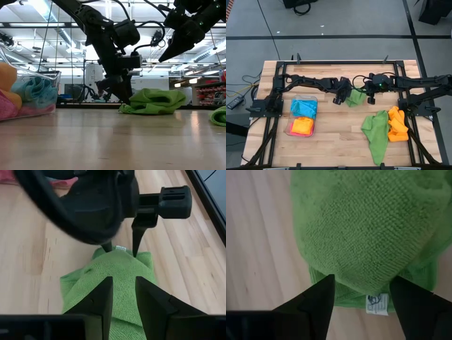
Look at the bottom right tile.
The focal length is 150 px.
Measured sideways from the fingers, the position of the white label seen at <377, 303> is 1.0 cm right.
